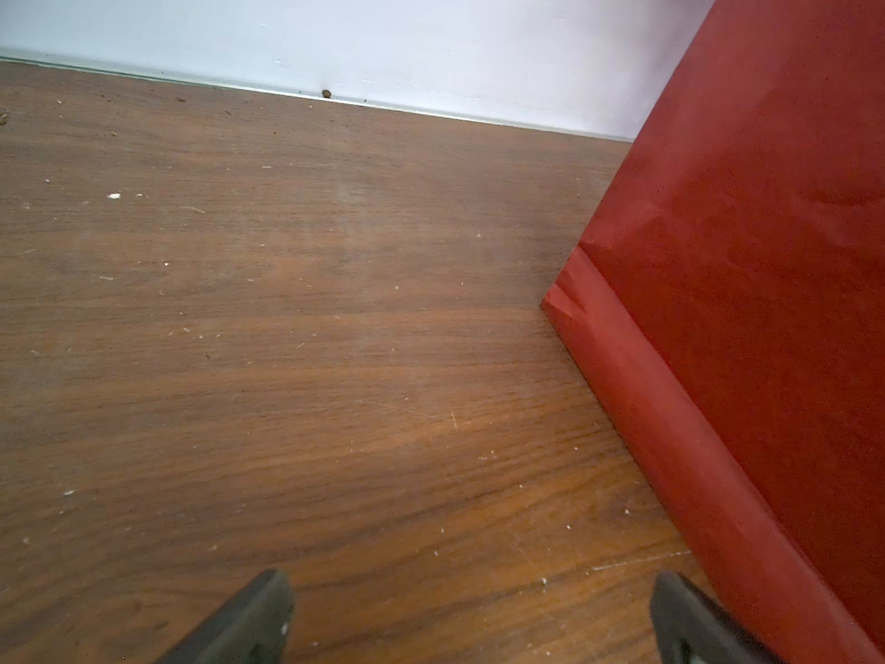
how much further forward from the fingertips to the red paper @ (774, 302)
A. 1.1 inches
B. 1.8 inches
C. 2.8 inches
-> C. 2.8 inches
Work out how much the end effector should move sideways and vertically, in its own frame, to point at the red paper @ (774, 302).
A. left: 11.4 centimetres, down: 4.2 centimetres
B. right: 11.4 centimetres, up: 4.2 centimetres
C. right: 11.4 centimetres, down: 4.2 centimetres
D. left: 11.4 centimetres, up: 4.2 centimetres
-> B. right: 11.4 centimetres, up: 4.2 centimetres
